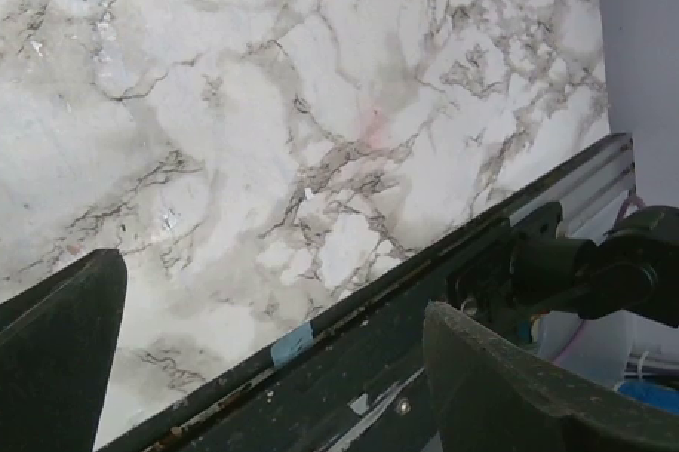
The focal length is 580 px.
lateral correction for the marble: Left.
forward distance from fingertips along the gripper's pointing direction to the marble: 7.2 inches.
